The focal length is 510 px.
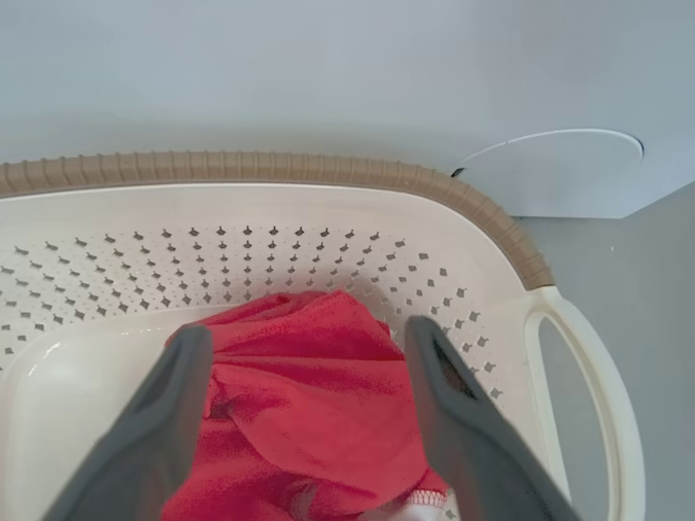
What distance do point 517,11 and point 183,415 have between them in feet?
0.49

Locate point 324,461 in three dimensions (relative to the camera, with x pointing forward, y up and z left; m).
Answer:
(0.213, -0.084, 0.010)

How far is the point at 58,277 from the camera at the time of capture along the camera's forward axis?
0.748ft

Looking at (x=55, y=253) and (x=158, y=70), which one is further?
(x=55, y=253)

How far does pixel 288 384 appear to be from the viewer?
0.22 meters

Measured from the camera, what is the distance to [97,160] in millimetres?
176

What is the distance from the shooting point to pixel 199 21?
14.8 cm

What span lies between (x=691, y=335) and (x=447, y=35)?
302 mm

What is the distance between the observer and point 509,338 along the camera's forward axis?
216 millimetres

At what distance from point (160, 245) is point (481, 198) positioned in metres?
0.14

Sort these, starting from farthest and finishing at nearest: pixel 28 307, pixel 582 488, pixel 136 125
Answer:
1. pixel 582 488
2. pixel 28 307
3. pixel 136 125

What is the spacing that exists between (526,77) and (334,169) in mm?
81

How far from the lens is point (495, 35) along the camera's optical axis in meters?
0.17

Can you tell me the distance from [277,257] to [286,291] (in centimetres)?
3.1

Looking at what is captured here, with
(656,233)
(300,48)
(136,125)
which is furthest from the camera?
(656,233)

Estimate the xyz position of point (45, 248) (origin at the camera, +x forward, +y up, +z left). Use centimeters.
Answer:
(20.5, 0.5, 12.7)

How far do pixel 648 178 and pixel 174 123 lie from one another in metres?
0.27

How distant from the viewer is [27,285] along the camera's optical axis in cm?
22.5

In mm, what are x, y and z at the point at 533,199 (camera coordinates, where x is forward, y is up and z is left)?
(318, 38, -115)

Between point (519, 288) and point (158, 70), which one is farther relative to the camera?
point (519, 288)

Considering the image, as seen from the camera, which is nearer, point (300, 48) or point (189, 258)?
point (300, 48)

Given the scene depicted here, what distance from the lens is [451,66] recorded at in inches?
7.16

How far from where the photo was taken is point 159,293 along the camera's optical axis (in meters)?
0.26
